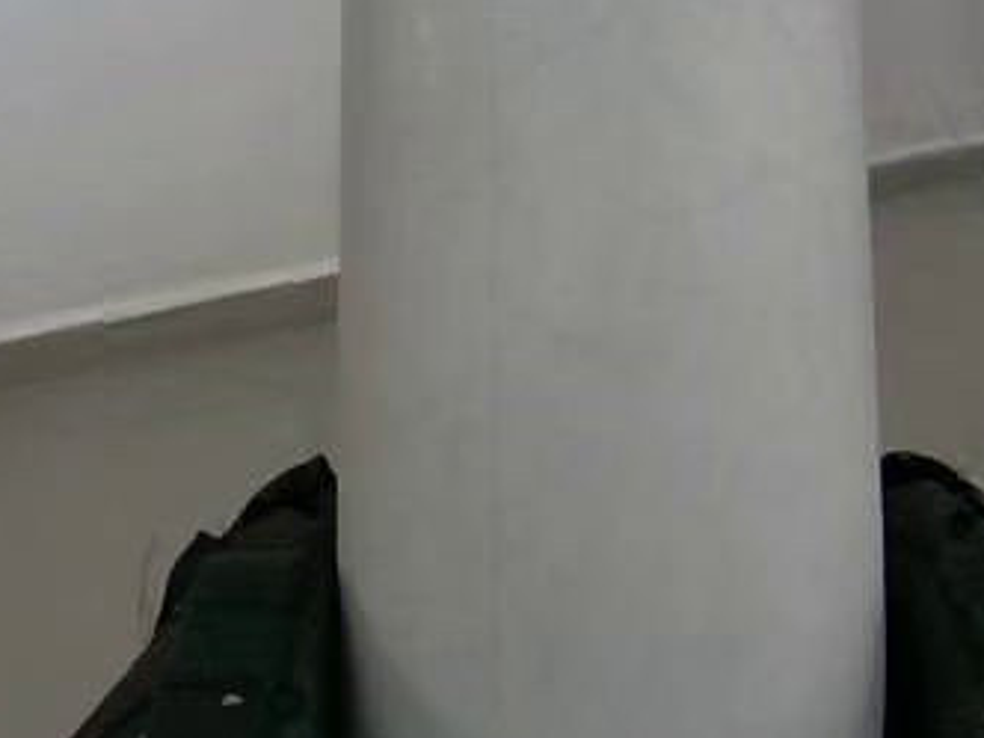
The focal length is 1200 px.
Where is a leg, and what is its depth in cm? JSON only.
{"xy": [603, 366], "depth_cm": 6.8}
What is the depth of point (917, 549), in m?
0.075
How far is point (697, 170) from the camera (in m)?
0.069
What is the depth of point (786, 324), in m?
0.070
